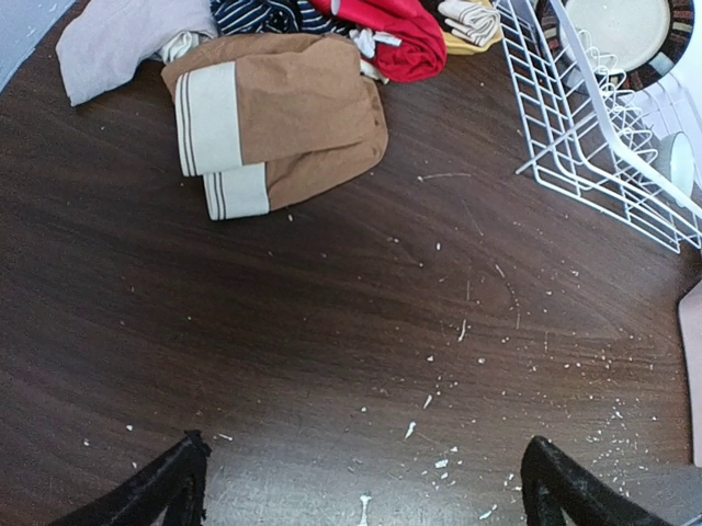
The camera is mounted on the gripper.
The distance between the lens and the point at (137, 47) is 188 millimetres.
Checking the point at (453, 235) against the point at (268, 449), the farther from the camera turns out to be the point at (453, 235).
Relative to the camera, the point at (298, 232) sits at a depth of 230 millimetres.
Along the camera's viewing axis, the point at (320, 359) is 217 millimetres out.
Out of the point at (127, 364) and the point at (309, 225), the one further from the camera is the point at (309, 225).
